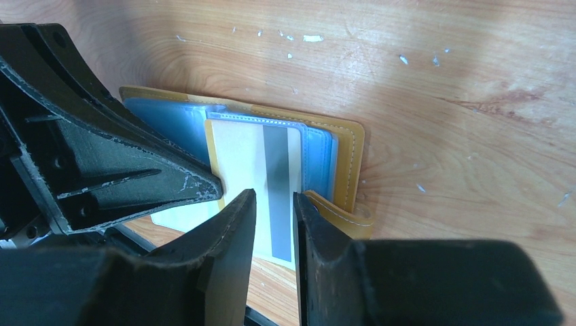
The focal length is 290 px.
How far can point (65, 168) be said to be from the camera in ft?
0.482

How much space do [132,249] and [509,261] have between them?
1.158 feet

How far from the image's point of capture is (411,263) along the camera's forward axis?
3.2 cm

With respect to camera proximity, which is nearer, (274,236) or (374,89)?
(374,89)

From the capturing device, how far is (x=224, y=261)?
0.079 m

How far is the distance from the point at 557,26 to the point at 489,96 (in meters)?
0.024

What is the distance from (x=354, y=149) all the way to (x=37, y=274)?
0.117 m

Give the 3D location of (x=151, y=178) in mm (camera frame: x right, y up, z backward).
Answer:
(-73, -10, -158)

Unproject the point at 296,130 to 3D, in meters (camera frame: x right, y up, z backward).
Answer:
(0.005, 0.014, -0.136)

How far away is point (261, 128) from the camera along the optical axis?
0.143 m

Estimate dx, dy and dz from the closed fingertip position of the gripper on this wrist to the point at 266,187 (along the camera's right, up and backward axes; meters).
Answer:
(-0.004, 0.004, -0.009)

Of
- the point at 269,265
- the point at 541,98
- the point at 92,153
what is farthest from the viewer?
the point at 269,265

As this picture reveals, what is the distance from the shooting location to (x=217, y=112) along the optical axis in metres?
0.152

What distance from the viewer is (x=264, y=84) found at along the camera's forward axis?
0.470 ft

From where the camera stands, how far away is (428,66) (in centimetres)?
10.5

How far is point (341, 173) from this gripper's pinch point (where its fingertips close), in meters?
0.037

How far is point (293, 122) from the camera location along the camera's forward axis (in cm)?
13.5

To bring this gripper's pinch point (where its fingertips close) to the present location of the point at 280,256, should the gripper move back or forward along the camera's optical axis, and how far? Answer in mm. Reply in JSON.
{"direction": "forward", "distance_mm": 26}

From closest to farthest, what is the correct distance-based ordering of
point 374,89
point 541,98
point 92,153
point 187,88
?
1. point 541,98
2. point 374,89
3. point 92,153
4. point 187,88

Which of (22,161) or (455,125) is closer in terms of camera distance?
(455,125)

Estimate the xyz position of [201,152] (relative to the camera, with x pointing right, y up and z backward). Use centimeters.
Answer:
(-5.0, 0.5, -17.4)

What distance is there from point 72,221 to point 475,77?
0.193m

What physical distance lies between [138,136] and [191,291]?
11.9cm

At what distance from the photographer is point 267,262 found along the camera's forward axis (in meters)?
0.201

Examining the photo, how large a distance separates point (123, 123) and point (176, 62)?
0.046 metres

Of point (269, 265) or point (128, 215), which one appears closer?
point (128, 215)

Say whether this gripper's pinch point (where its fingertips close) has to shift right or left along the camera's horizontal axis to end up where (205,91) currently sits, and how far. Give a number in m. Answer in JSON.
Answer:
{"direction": "left", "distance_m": 0.039}
